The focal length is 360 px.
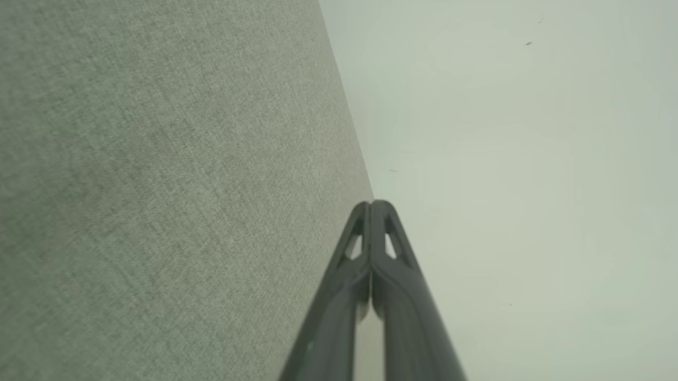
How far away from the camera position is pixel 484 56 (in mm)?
467

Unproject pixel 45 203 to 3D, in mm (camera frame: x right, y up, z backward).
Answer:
(-102, -5, -131)

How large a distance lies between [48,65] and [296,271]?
0.196 meters

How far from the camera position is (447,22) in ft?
1.515

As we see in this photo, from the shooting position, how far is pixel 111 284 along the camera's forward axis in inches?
5.86

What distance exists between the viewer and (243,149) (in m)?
0.237

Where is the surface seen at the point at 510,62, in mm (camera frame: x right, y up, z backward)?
(227, 169, -463)

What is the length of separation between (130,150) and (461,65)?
43.2 cm

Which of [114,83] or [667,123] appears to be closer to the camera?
[114,83]

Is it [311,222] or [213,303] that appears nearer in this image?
[213,303]

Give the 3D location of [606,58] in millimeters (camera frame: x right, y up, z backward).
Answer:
(342, 170, -435)

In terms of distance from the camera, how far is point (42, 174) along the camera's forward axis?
0.432 ft

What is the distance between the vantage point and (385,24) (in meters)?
0.480

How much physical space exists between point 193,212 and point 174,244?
21mm

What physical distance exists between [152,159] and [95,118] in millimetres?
29

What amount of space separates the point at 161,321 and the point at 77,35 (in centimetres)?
12.4

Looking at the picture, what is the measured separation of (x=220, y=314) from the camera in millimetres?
201

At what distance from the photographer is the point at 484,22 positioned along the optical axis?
45.2 centimetres

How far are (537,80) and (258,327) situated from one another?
17.91 inches

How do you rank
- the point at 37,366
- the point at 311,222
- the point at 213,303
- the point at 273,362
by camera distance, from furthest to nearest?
the point at 311,222
the point at 273,362
the point at 213,303
the point at 37,366

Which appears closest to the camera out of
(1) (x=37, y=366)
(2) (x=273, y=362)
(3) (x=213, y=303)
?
(1) (x=37, y=366)

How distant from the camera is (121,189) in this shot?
6.21 inches
